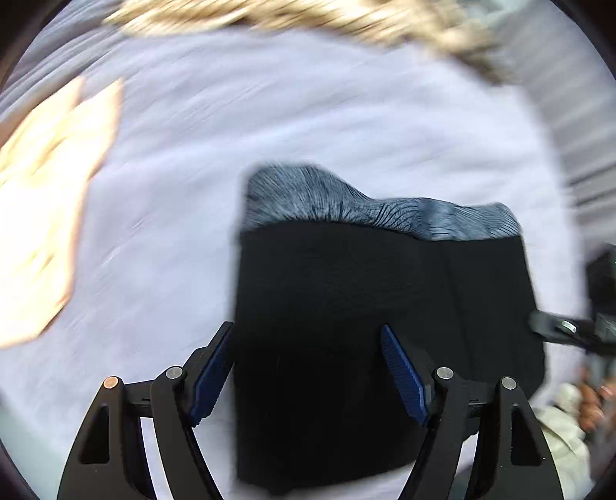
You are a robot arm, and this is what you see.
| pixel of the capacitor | Not found. |
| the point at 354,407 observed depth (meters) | 0.117 |
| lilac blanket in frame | Y. |
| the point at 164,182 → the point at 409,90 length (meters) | 0.301 |
